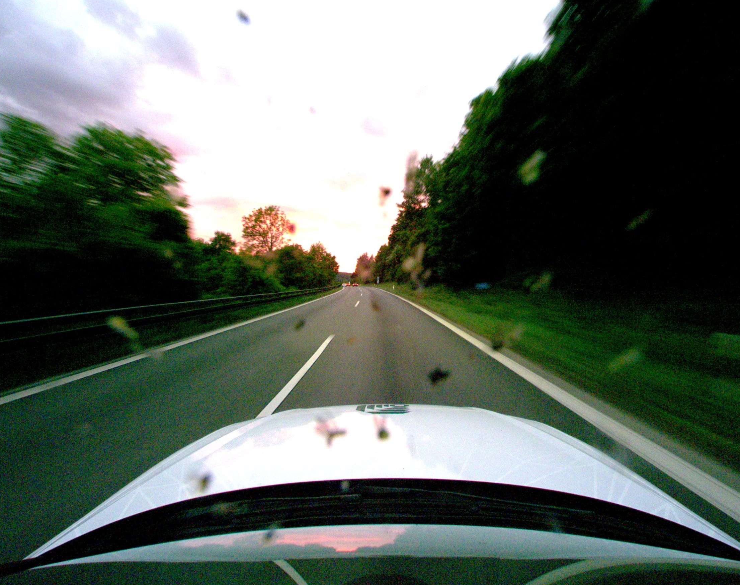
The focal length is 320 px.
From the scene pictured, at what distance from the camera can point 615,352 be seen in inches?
214

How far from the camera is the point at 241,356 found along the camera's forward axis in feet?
22.5

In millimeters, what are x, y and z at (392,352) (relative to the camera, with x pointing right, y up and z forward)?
(483, -1260, 6945)

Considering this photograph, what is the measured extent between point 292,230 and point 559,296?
2349 inches

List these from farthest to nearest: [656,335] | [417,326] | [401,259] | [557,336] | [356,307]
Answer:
[401,259], [356,307], [417,326], [557,336], [656,335]

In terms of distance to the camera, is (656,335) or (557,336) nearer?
(656,335)

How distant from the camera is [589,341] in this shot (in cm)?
629

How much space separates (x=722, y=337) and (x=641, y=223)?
842 cm

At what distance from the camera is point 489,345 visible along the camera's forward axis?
7.75 meters

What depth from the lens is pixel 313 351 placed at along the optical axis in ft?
23.7

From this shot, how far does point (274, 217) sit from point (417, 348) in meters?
65.6

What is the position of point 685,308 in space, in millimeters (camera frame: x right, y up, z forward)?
(7145, -362, 7181)

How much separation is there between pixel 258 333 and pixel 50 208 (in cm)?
878

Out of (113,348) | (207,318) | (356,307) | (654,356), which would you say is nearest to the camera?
(654,356)

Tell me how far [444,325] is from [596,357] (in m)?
5.94

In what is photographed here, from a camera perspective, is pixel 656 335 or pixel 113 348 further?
pixel 113 348

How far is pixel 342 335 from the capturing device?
9.38m

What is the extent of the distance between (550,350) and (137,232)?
15.7m

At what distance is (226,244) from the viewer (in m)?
74.7

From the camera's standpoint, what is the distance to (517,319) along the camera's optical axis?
9.83 metres

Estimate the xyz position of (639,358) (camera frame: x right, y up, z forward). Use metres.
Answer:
(4.01, -0.96, 4.77)

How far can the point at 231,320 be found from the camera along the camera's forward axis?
13361mm
